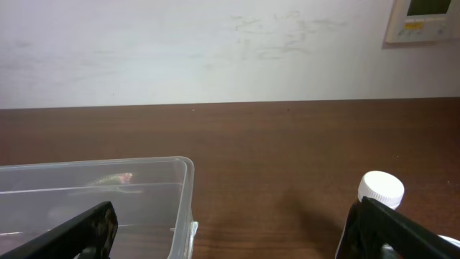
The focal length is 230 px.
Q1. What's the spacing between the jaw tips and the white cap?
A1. Approximately 5.9in.

